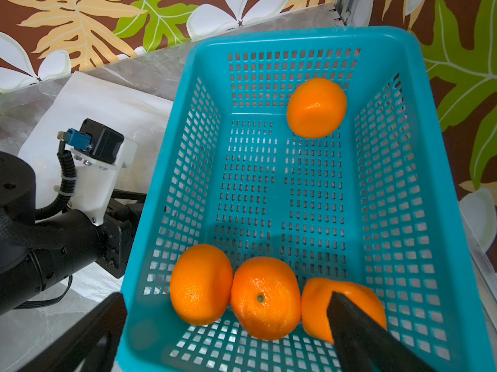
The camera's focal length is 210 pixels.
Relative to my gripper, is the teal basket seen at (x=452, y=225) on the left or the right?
Right.

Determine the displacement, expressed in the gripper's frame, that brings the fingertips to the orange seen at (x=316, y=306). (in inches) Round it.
Right 3 inches; down 3 inches; forward 2 inches.

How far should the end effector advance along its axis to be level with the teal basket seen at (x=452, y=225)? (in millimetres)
66 millimetres.

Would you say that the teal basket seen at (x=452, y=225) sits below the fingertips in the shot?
Nope.

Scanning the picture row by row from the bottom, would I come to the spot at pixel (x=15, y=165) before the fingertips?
Nope.

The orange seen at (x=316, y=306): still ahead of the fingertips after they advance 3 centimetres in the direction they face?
Yep.

